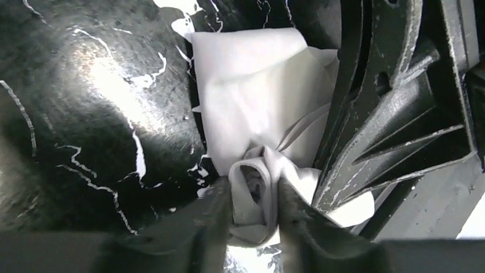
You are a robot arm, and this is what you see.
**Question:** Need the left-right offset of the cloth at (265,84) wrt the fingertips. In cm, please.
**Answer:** 0.6 cm right

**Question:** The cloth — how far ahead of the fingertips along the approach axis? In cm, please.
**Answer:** ~3.7 cm

